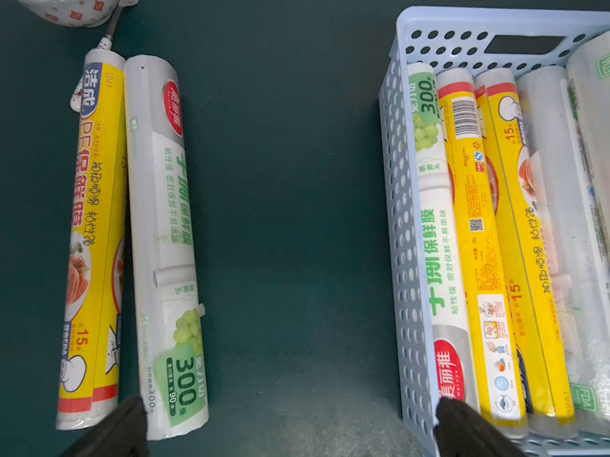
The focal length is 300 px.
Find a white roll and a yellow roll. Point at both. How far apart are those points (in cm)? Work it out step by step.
White roll: at (166, 247), depth ≈ 23.6 cm
Yellow roll: at (95, 247), depth ≈ 24.3 cm
Difference across the image ≈ 6.1 cm
Depth difference = 24.3 - 23.6 = 0.7 cm
Distance = √(difference across the image² + depth difference²) = √(6.1² + 0.7²) = 6.1 cm
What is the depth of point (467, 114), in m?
0.27
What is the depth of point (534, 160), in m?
0.27
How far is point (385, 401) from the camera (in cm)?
26.1
